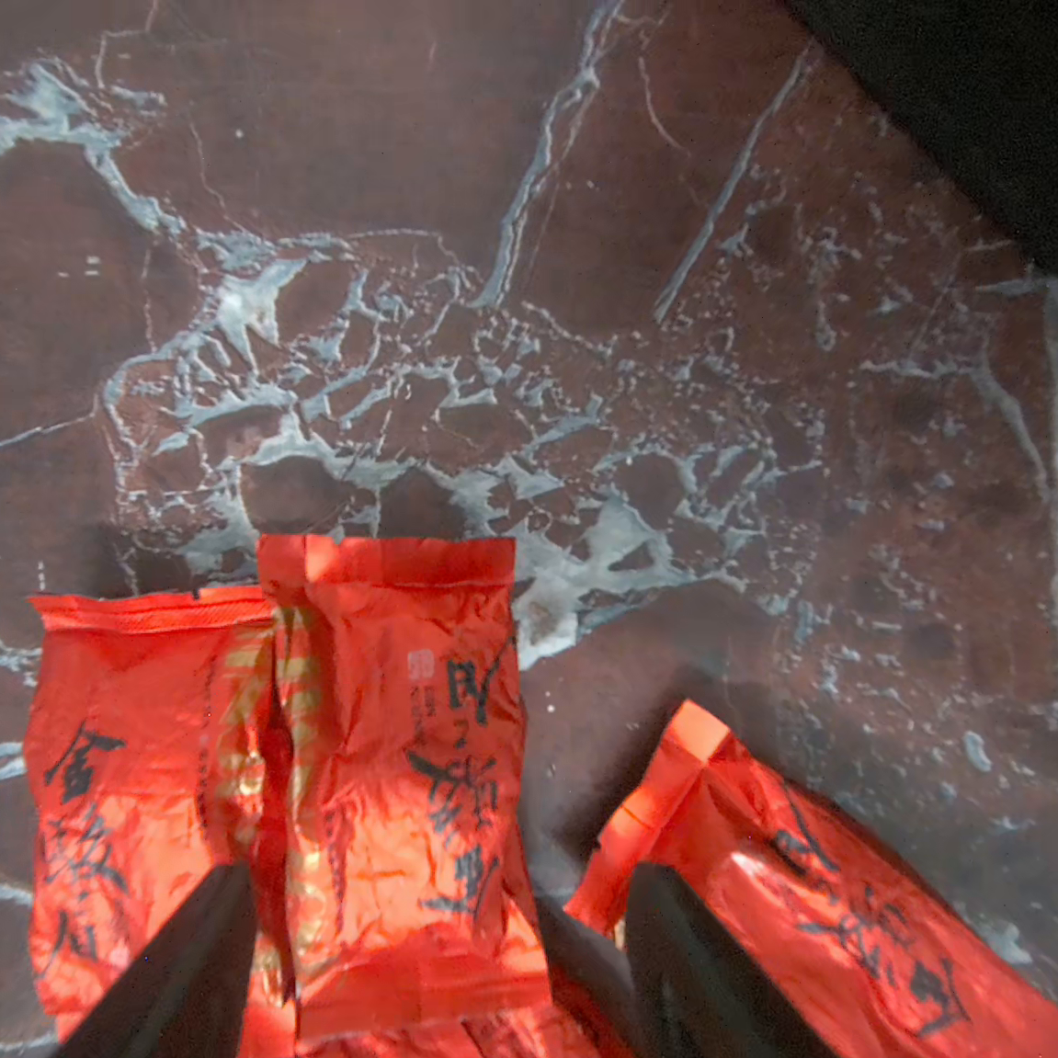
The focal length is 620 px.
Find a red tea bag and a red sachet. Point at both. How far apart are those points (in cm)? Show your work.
Red tea bag: at (413, 932), depth ≈ 12.7 cm
Red sachet: at (934, 1020), depth ≈ 12.7 cm
Difference across the image ≈ 10.8 cm
Depth difference = 12.7 − 12.7 = 0.0 cm
Straight-line distance = √(difference across the image² + depth difference²) = √(10.8² + 0.0²) = 10.8 cm
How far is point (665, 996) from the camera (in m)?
0.083
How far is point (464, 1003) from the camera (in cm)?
13.3
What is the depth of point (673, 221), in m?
0.149
